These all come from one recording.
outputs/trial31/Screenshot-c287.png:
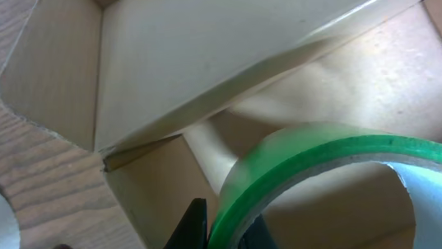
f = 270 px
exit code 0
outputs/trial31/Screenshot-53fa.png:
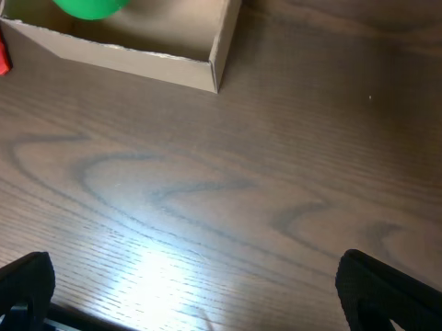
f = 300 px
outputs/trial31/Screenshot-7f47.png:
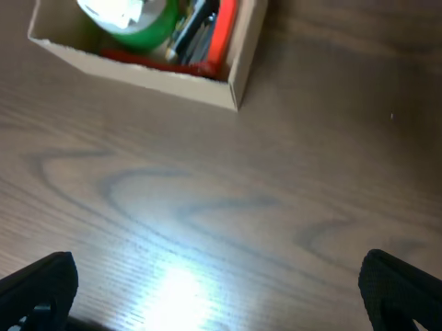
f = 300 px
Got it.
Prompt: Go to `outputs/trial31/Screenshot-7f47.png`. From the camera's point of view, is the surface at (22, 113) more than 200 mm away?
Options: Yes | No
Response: Yes

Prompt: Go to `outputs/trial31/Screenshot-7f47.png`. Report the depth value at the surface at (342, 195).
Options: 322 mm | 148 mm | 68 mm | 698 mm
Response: 322 mm

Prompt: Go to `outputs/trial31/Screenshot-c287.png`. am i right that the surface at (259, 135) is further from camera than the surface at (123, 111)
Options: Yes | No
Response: Yes

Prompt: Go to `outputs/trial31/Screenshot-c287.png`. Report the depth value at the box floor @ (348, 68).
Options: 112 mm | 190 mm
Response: 190 mm

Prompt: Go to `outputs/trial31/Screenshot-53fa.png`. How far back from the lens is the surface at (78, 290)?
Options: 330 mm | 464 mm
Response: 330 mm

